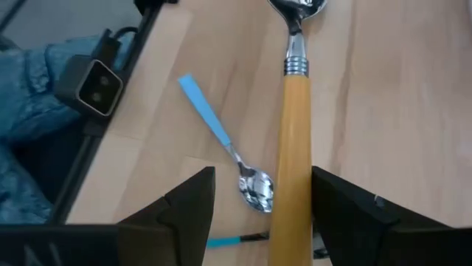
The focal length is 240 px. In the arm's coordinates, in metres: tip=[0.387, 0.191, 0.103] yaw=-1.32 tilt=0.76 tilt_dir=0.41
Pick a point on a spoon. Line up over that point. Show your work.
Spoon: at (256, 184)
Where the gripper would land: (267, 198)
Offset right in the picture ≈ -0.008 m
Offset up in the picture ≈ 0.011 m
Picture right, in the arm's axes = (cos(yaw), sin(yaw)) = (cos(-1.32), sin(-1.32)) = (0.248, -0.969)
Picture up, in the arm's axes = (-sin(yaw), cos(yaw)) = (0.969, 0.248)
Move = offset right × picture right + offset up × picture up = -0.008 × (0.248, -0.969) + 0.011 × (0.969, 0.248) = (0.009, 0.010) m
Target = tip + move = (0.387, 0.191) + (0.009, 0.010) = (0.396, 0.201) m
Distance to move = √(0.009² + 0.010²) = 0.013 m
Lined up to begin with (within 0.02 m)? 0.013 < 0.02, so yes
